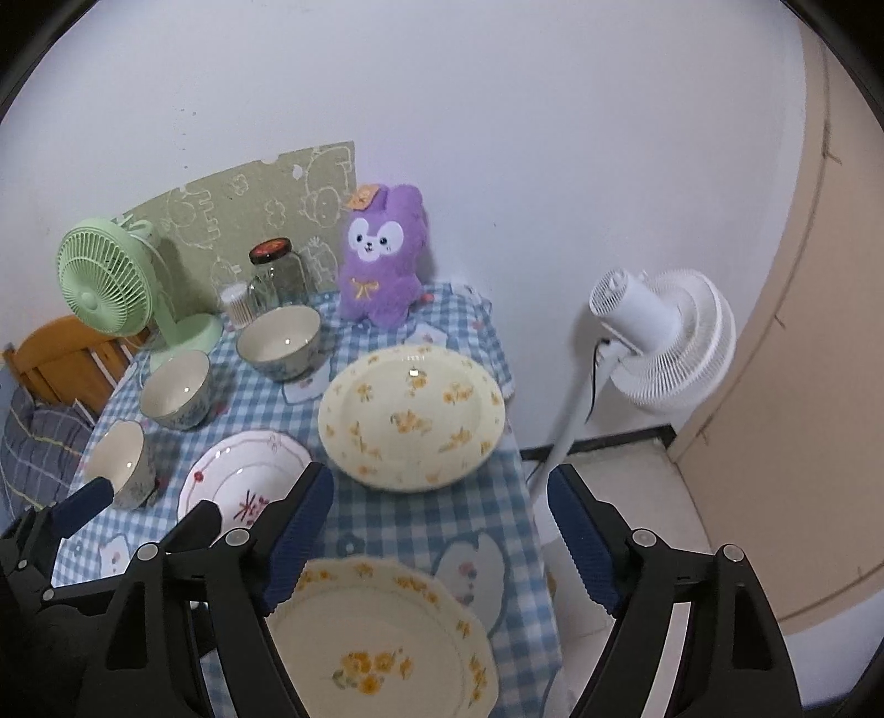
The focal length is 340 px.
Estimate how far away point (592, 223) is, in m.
0.545
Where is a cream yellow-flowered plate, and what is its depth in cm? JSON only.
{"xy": [409, 417], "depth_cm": 39.4}
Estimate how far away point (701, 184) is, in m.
0.466
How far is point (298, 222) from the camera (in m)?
0.496
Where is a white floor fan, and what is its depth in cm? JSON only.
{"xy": [670, 355], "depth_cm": 48.2}
